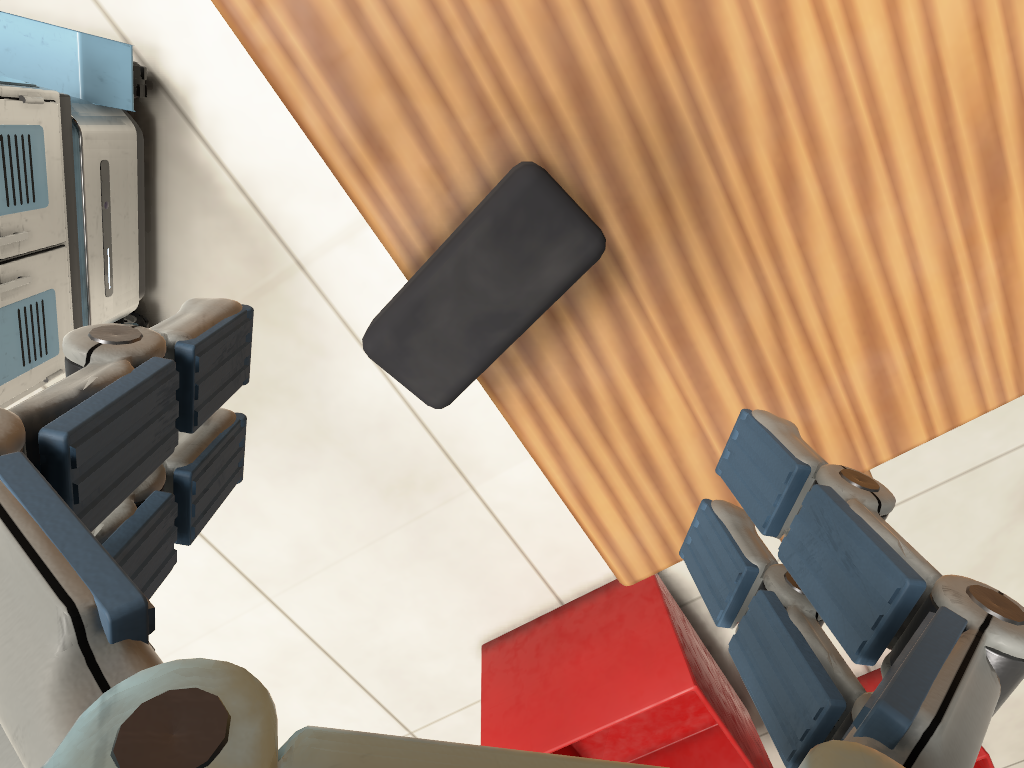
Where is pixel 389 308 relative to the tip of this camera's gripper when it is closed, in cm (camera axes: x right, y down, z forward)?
(-5.6, -5.3, 14.4)

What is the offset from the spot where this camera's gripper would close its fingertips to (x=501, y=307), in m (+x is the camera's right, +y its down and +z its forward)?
(0.000, -0.053, 0.139)

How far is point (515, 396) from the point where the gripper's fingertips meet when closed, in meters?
0.203

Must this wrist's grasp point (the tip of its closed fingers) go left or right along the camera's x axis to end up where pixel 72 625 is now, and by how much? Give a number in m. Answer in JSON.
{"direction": "left", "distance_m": 0.035}

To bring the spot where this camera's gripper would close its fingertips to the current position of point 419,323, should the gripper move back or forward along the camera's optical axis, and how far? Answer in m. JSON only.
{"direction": "forward", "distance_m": 0.141}

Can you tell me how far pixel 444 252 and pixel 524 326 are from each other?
0.054 m

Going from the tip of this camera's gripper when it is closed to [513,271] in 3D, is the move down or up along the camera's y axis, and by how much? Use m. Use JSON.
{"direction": "up", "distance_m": 0.070}

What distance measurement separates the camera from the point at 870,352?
349 millimetres

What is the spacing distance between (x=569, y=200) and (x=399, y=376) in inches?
4.83

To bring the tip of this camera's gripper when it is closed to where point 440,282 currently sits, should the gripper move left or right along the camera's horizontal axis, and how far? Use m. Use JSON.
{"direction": "left", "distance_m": 0.029}

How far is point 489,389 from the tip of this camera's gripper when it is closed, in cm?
20.2

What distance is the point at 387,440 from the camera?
4.146ft

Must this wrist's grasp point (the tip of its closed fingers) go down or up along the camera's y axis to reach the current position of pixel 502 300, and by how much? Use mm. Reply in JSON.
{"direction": "up", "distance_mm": 56}

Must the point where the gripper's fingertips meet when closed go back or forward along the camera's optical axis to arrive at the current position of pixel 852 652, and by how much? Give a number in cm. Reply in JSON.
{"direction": "back", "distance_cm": 4.9}

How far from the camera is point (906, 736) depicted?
66mm

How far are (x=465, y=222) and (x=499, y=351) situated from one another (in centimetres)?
6.6

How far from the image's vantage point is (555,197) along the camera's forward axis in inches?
10.56

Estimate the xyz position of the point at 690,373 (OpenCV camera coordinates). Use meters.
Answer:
(0.108, -0.006, 0.350)

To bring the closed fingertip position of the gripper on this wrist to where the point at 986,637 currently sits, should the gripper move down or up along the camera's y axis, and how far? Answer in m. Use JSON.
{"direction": "down", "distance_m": 0.021}

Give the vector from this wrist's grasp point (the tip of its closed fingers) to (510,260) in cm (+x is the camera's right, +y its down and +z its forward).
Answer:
(0.5, -7.5, 13.0)
